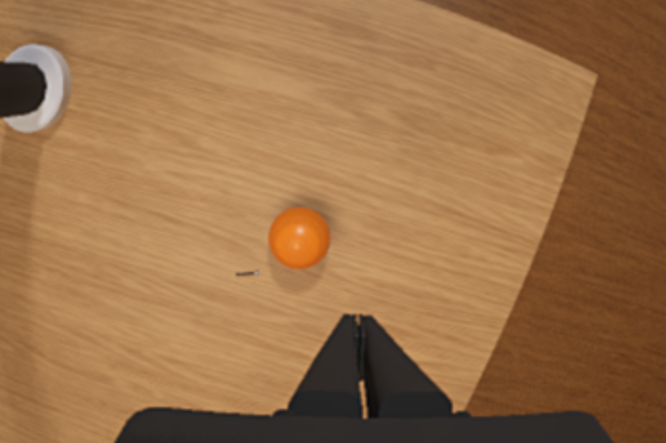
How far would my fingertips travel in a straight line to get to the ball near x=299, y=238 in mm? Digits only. 270
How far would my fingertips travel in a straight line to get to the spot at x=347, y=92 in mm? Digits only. 329
